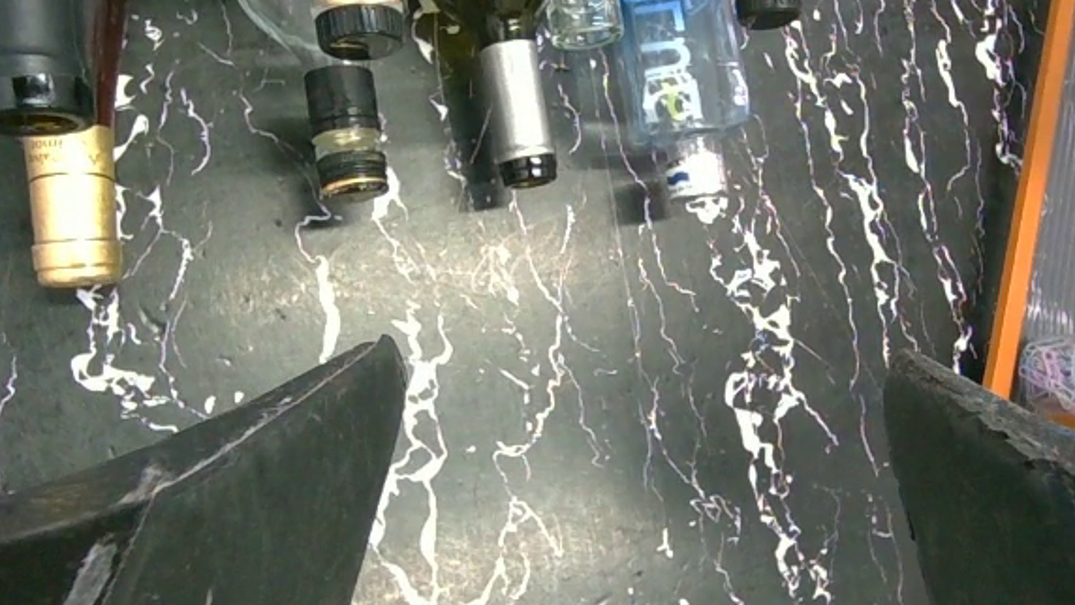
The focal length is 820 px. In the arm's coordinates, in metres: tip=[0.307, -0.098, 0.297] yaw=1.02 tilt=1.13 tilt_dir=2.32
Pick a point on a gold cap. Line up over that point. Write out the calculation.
Gold cap: pixel (68, 205)
Where the gripper would land: (361, 378)
Error right in the picture: about -0.120 m
Error up in the picture: about 0.062 m
Picture right, in the arm's axes = (cos(yaw), sin(yaw)) = (cos(1.02), sin(1.02)) = (0.523, 0.852)
Picture up, in the arm's axes = (-sin(yaw), cos(yaw)) = (-0.852, 0.523)
Move = error right * picture right + error up * picture up = -0.120 * (0.523, 0.852) + 0.062 * (-0.852, 0.523) = (-0.116, -0.070) m
Target = tip + move = (0.307, -0.098) + (-0.116, -0.070) = (0.191, -0.168) m
Length of the move = sqrt((-0.116)^2 + (-0.070)^2) = 0.135 m
Lined up before the move (within 0.02 m)? 0.135 >= 0.02, so no
